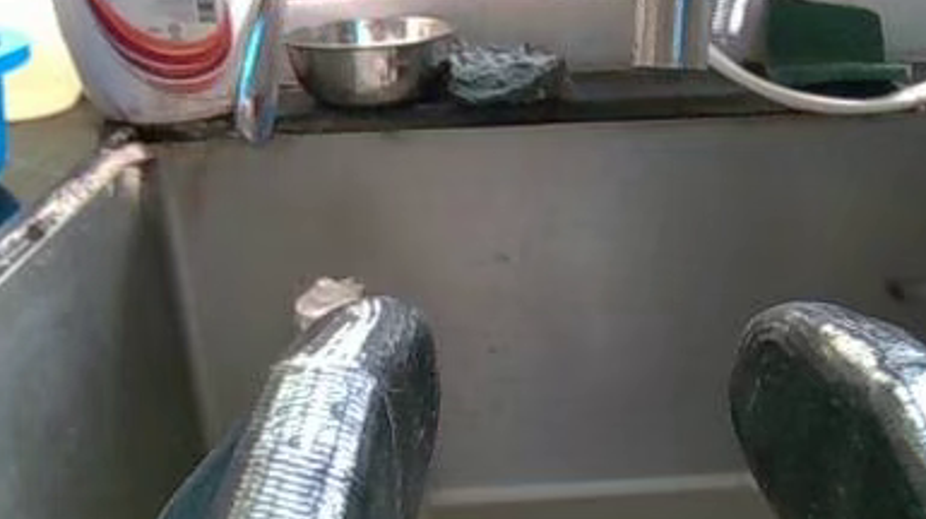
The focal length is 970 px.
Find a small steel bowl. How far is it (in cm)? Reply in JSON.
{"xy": [352, 61], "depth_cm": 45.2}
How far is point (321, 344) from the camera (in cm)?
8.0
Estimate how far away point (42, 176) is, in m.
0.387
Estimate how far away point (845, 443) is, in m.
0.077
